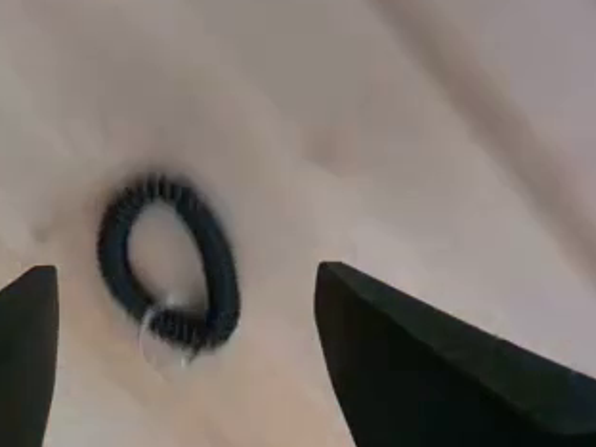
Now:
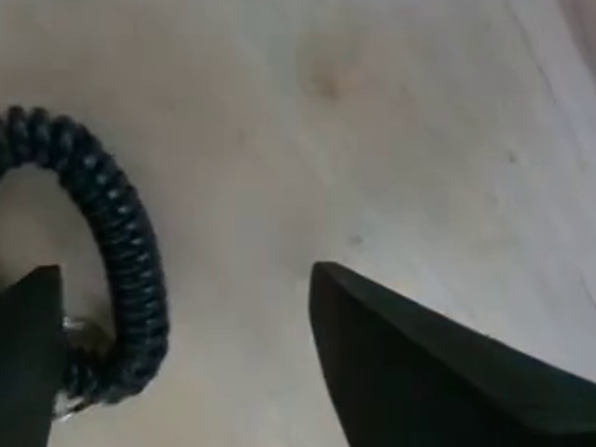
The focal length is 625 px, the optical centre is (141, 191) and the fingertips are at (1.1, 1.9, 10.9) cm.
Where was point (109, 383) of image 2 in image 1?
[206, 334]
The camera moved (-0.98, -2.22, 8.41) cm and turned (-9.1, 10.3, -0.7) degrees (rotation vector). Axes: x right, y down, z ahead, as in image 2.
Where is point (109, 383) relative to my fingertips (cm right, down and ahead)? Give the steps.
In image 1: (206, 334)
Lens distortion: small
With the camera's turn undone = (206, 334) rotated by (9.1, -10.3, 0.7) degrees = (92, 232)
Disparity in y = 232 - 383 = -151 px
Pixels from centre = 232 - 191 = 41 px
Depth = (focal length * move down - pixels from centre * move ahead) / disparity = (625 * (-2.22) - 41 * 8.41) / (-151) = (-1387.5 - 344.81) / (-151) = -1732.31 / (-151) = 11.5 cm
Right of the camera = (x - centre x) * depth / focal length = (109 - 141) * 11.5 / 625 = -0.6 cm
Down from the camera = (y - centre y) * depth / focal length = (383 - 191) * 11.5 / 625 = 3.5 cm
From the fingertips = (right, down, depth) - fingertips = (-0.6, 3.5, 11.5) - (1.1, 1.9, 10.9) = (-1.7, 1.6, 0.6) cm
If I closed now, would that point be between the fingertips? maybe
